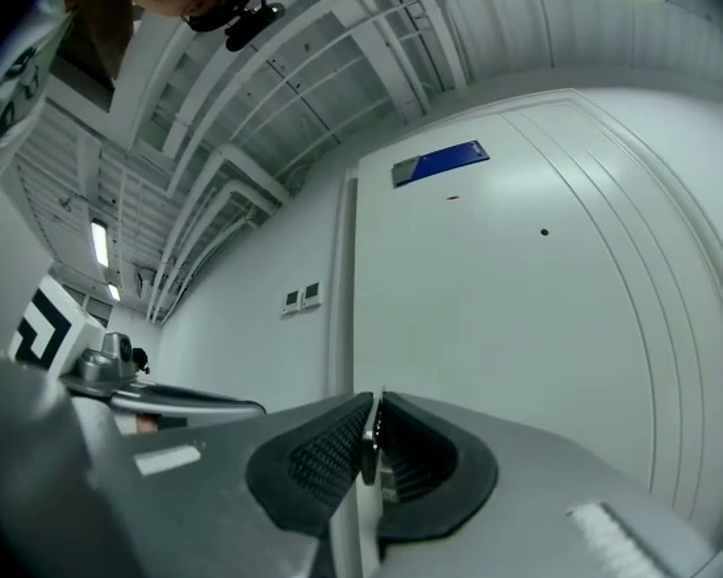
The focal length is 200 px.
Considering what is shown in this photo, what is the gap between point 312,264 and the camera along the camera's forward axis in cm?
72.5

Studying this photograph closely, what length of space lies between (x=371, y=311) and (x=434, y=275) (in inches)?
6.07

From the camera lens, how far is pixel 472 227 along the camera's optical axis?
1.239 ft

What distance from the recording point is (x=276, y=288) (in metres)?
0.82

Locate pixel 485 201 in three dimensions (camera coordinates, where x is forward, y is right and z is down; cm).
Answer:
(38.4, 27.8, -20.3)

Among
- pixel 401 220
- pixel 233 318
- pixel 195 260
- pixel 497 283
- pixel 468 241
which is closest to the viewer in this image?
pixel 497 283

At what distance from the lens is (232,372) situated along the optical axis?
2.723 ft

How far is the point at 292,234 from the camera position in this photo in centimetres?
92.0

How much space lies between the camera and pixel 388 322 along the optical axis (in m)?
0.40

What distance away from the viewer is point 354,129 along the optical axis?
1.04 m

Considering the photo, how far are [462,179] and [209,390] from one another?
152.6cm

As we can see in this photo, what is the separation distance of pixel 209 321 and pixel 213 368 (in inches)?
16.94

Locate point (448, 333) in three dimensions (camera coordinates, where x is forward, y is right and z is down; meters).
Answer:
(0.328, 0.156, 0.078)

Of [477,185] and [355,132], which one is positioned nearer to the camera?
[477,185]

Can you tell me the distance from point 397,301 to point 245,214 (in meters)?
1.33

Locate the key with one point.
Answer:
[367,445]

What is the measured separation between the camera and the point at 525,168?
1.174ft

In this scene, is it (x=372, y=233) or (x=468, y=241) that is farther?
(x=372, y=233)
